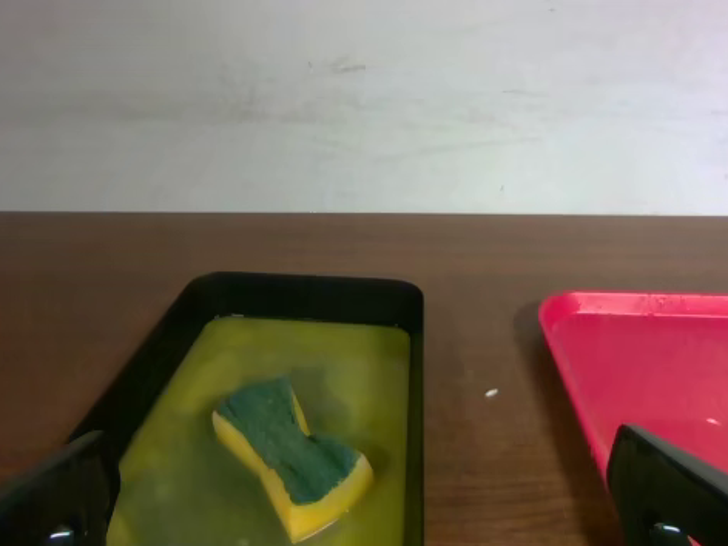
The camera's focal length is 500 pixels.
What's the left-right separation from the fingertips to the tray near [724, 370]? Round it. 27 centimeters to the right
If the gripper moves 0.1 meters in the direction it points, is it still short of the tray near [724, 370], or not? yes
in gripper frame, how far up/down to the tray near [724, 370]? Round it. 15 centimeters down
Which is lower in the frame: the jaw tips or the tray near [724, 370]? the jaw tips
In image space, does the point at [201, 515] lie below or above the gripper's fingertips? below
